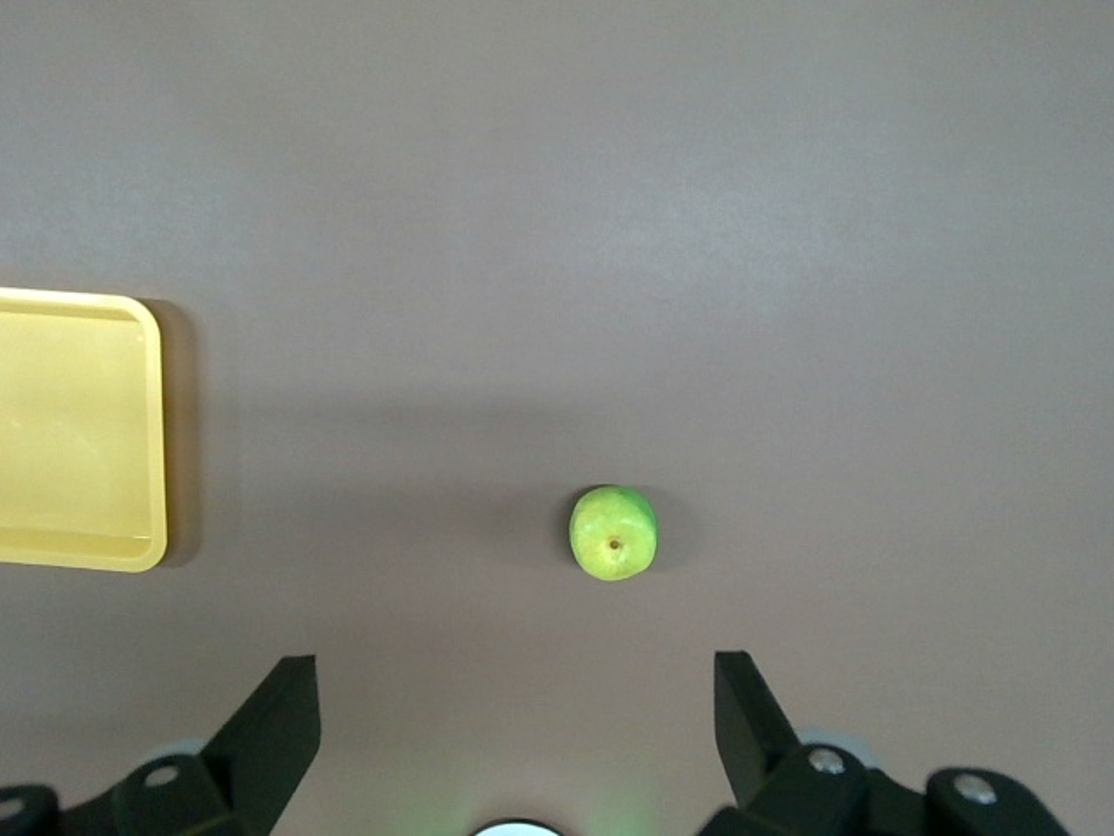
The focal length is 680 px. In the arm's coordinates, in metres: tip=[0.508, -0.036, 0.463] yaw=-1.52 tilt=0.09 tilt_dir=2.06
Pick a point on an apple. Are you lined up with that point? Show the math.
Apple: pixel (613, 526)
Spot straight below the gripper: (584, 407)
Gap right in the picture: about 0.025 m
Gap up in the picture: about -0.094 m
Picture right, in the arm's axes = (cos(yaw), sin(yaw)) = (cos(-1.52), sin(-1.52)) = (0.051, -0.999)
Picture up, in the arm's axes = (-sin(yaw), cos(yaw)) = (0.999, 0.051)
Move = gap right * picture right + gap up * picture up = 0.025 * (0.051, -0.999) + (-0.094) * (0.999, 0.051) = (-0.093, -0.030) m
New position = tip + move = (0.508, -0.036) + (-0.093, -0.030) = (0.415, -0.066) m
Length of the move = sqrt((-0.093)^2 + (-0.030)^2) = 0.098 m
Lined up (within 0.02 m)? 0.098 >= 0.02, so no
